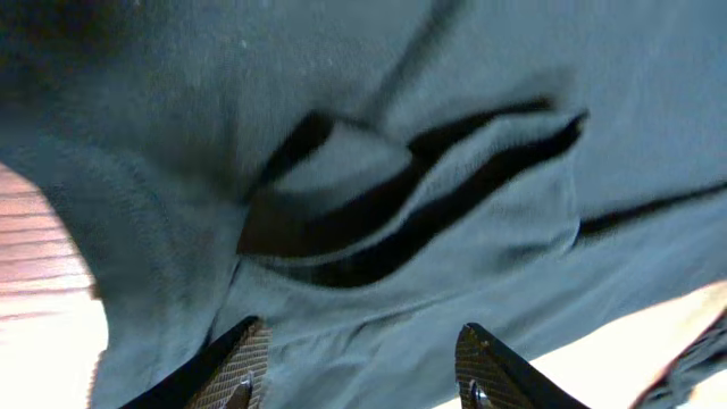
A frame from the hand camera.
[request] Say how far the surface at (644,355) is from the surface at (517,124). Roughly is fine. Reply in plain English.
[reply] 461 millimetres
[request] Say how far the surface at (317,218) is from the surface at (470,214). Roughly is fine. Reply in plain English.
[reply] 72 millimetres
[request] Say how far the surface at (448,101) is from the surface at (110,28). Roughly is fine. Reply in plain English.
[reply] 108 millimetres
[request] Which is nearer to us in this shot, the surface at (317,218) or the surface at (470,214)? Reply in plain English.
[reply] The surface at (317,218) is the nearer one.
